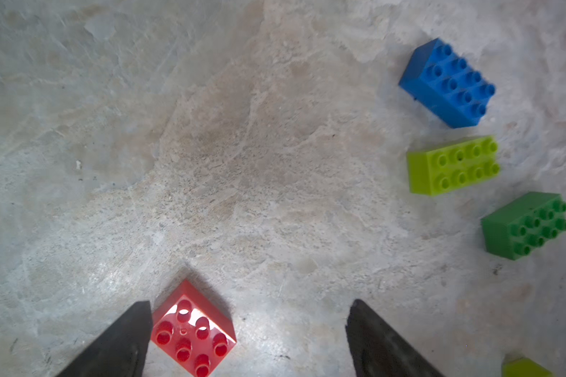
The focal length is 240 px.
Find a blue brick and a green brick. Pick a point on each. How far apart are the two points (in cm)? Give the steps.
Blue brick: at (442, 82), depth ≈ 17.4 cm
Green brick: at (447, 167), depth ≈ 17.8 cm
Difference across the image ≈ 5.8 cm
Depth difference = 17.8 - 17.4 = 0.4 cm
Distance = √(difference across the image² + depth difference²) = √(5.8² + 0.4²) = 5.8 cm
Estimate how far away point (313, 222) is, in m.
0.178
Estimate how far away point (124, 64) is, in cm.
14.9
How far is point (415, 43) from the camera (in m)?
0.189
